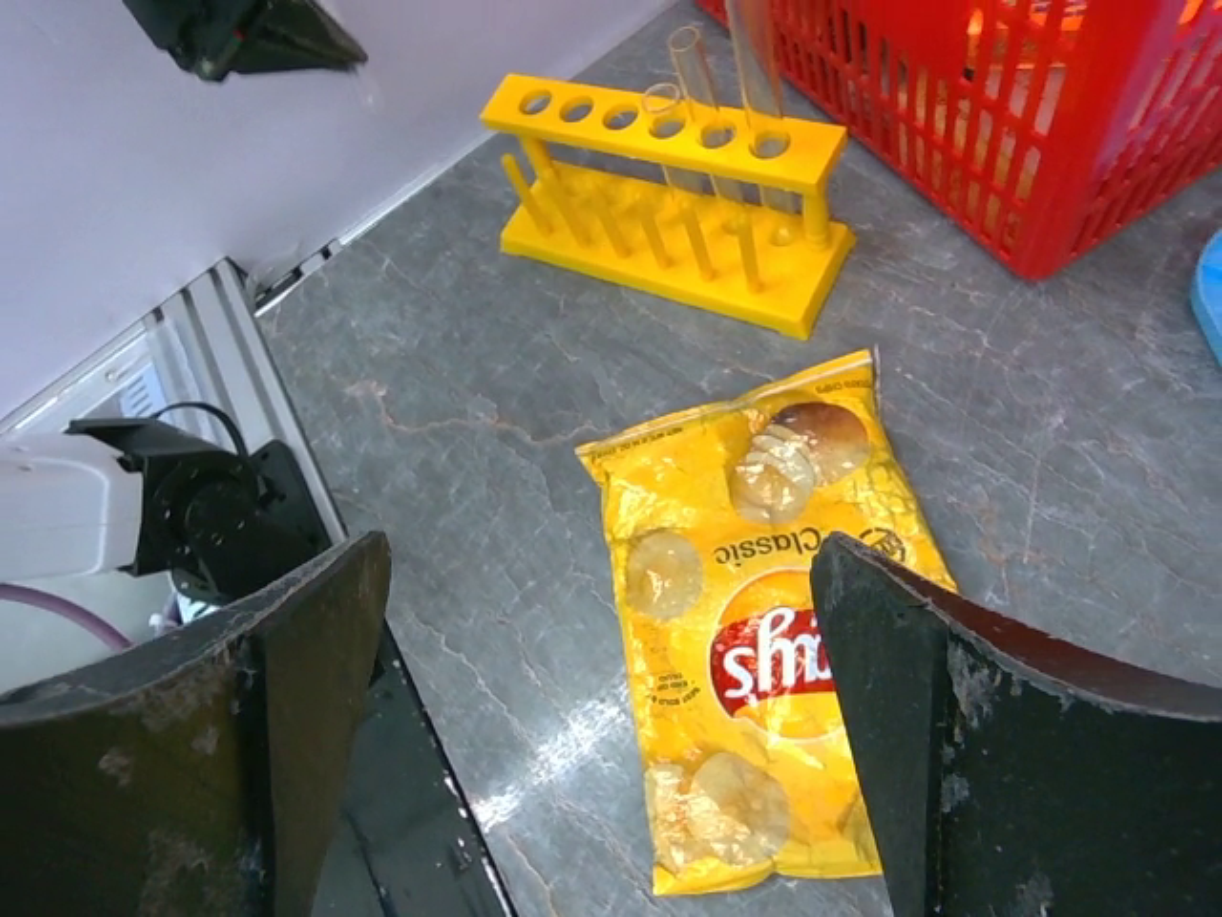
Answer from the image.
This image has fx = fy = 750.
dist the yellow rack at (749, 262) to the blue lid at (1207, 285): 23.1 centimeters.
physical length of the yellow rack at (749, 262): 21.8 centimeters.
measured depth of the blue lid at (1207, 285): 37.6 centimeters.
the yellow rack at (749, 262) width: 10.9 centimeters.
